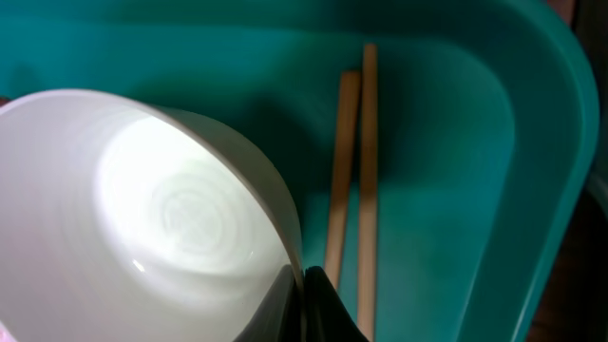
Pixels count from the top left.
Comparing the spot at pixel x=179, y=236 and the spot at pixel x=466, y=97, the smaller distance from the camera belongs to the spot at pixel x=466, y=97.
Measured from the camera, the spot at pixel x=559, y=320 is 11.6 cm away.
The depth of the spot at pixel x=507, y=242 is 10.7 cm.
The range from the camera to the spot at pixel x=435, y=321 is 12.6 cm.
